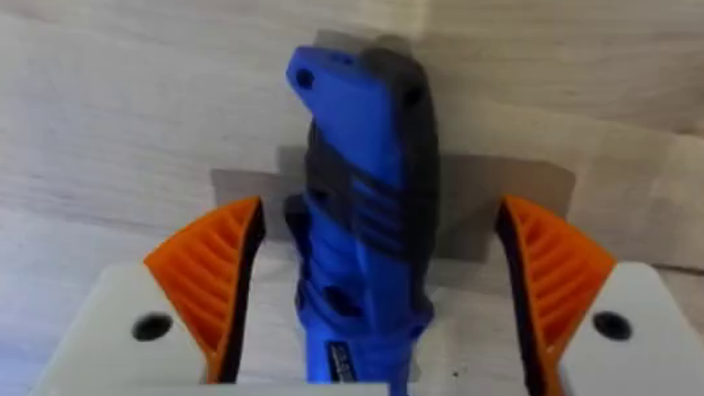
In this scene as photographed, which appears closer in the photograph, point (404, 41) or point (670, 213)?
point (404, 41)

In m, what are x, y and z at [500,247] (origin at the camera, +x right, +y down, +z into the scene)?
(0.065, 0.022, 0.209)

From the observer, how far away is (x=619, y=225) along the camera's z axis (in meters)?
0.197

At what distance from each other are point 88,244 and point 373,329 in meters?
0.143

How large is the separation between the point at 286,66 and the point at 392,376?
0.135 metres

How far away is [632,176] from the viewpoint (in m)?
0.185

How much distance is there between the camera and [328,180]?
0.588 ft

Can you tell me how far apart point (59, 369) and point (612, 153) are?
0.628 feet

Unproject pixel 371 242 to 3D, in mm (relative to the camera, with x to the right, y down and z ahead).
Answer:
(8, 17, 181)

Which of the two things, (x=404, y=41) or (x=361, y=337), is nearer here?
(x=404, y=41)

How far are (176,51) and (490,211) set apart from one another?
13.8 cm

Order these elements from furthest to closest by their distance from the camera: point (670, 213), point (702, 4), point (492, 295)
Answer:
point (492, 295) > point (670, 213) > point (702, 4)

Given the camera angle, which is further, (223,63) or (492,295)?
(492,295)

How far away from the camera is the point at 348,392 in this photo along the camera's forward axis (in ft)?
0.356

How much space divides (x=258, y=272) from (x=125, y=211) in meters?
0.066

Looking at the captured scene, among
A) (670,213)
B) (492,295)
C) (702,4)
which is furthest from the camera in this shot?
(492,295)

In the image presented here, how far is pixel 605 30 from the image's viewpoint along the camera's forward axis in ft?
0.528

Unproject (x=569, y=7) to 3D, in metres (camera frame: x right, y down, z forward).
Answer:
(0.073, -0.064, 0.159)

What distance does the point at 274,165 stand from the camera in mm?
201

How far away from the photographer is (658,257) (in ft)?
0.663

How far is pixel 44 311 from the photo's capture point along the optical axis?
10.31 inches

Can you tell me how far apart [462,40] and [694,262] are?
0.141m

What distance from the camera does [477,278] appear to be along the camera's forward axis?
219 mm
